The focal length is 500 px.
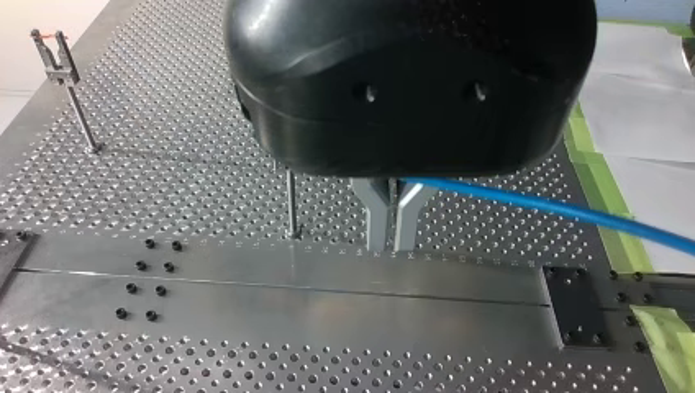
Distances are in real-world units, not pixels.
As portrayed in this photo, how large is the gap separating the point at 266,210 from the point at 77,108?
0.268 metres

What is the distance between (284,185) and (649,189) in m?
0.495

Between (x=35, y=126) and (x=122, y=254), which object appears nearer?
(x=122, y=254)

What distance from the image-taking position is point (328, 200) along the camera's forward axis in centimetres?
63.2

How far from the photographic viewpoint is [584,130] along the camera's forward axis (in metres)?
0.764

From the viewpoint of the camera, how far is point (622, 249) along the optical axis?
604 millimetres

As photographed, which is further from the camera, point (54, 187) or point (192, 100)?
point (192, 100)

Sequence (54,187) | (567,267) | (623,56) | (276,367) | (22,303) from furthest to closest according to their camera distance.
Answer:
(623,56) → (54,187) → (567,267) → (22,303) → (276,367)

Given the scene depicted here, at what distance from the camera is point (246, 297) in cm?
52.9

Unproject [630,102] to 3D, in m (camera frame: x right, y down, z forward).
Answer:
(0.460, -0.174, 0.827)

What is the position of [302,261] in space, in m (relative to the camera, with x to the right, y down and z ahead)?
(-0.056, 0.061, 0.566)

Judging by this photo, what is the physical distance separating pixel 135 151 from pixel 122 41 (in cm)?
30.0

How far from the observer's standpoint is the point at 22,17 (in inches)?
63.44

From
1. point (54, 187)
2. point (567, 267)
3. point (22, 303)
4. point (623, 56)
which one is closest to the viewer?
point (22, 303)

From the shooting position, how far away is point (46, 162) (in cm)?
64.9

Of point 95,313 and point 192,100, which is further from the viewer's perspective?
point 192,100

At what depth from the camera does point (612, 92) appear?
0.847 m

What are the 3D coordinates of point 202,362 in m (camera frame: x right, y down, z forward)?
(-0.142, 0.148, 0.478)

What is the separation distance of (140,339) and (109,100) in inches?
16.35

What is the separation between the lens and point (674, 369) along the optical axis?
0.498 metres

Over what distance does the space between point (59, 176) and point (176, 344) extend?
0.302 meters

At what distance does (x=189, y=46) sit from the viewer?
862 mm

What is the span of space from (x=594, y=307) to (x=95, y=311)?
0.522 meters
